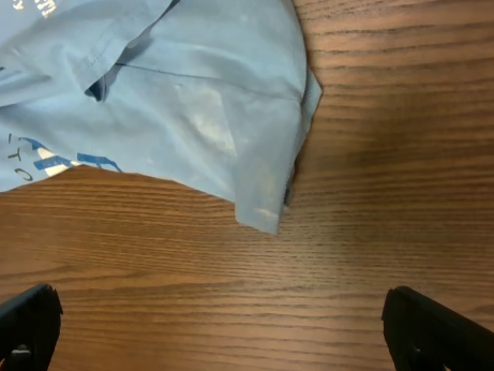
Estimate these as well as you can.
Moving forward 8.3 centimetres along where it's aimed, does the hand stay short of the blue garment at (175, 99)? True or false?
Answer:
true
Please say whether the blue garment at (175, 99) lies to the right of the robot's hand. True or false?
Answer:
false
